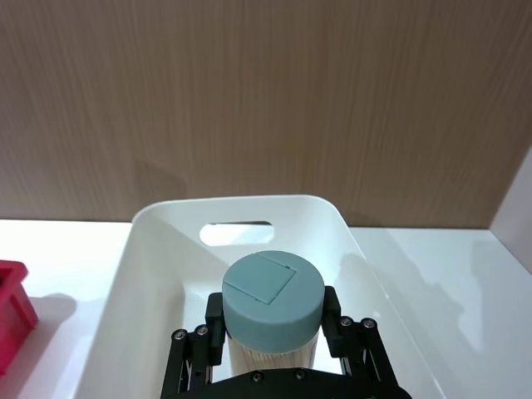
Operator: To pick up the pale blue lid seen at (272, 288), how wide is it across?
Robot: about 4.1 centimeters
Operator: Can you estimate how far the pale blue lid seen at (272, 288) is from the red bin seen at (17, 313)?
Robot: about 30.3 centimeters
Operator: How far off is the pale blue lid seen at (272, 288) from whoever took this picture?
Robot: about 14.0 centimeters
